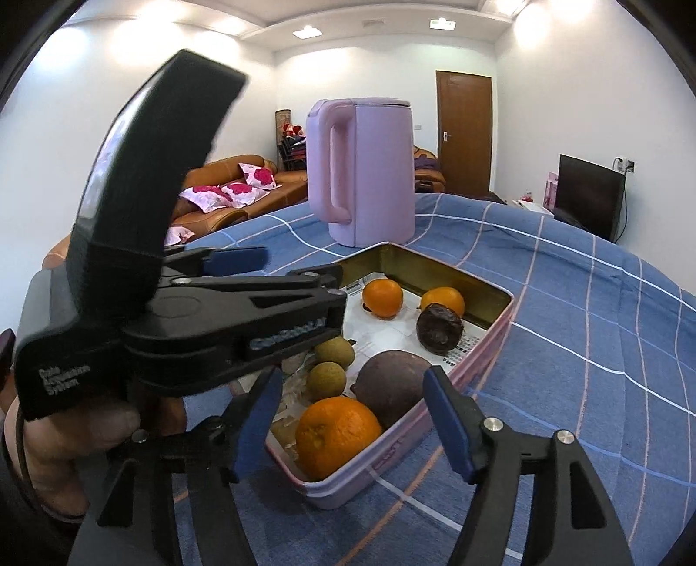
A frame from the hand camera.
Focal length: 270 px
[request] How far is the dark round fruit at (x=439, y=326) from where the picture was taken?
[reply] Its depth is about 18.8 centimeters.
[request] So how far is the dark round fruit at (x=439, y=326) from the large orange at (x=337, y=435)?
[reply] Around 11.3 centimeters.
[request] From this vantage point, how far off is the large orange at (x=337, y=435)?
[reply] 11.0 centimeters, roughly.
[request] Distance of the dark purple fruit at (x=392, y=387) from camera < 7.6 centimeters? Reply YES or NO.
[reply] NO
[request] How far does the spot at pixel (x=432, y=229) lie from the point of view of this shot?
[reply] I'd say 40.3 centimeters.
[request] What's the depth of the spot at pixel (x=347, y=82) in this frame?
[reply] Roughly 311.8 centimeters from the viewpoint.
